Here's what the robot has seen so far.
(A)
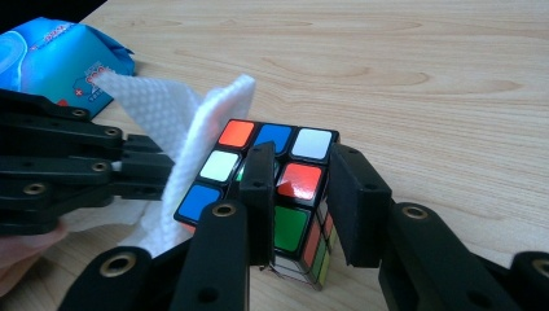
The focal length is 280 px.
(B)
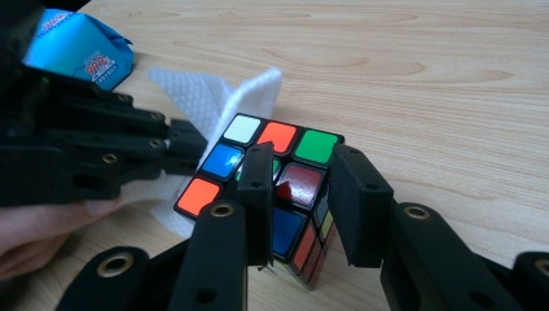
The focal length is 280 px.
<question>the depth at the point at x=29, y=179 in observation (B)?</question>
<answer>Approx. 10.3cm.</answer>
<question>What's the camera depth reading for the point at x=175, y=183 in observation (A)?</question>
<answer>Approx. 10.6cm.</answer>
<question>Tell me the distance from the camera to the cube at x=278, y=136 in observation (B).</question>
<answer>Approx. 10.8cm.</answer>
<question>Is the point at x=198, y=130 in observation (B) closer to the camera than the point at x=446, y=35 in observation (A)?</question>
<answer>Yes.</answer>
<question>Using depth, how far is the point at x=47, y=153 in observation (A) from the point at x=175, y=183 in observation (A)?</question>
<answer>Approx. 7.3cm.</answer>
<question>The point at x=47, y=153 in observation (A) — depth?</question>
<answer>Approx. 12.9cm.</answer>
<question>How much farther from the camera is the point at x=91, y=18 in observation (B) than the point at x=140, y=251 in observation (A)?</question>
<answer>19.5cm.</answer>
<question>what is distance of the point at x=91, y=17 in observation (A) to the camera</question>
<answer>Approx. 46.0cm.</answer>
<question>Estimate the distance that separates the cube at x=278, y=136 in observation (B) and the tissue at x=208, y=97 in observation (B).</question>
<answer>Approx. 6.6cm.</answer>
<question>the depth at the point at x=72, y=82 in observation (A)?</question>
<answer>Approx. 25.0cm.</answer>
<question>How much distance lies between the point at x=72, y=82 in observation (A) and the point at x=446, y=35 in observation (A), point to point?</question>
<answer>Approx. 31.7cm.</answer>
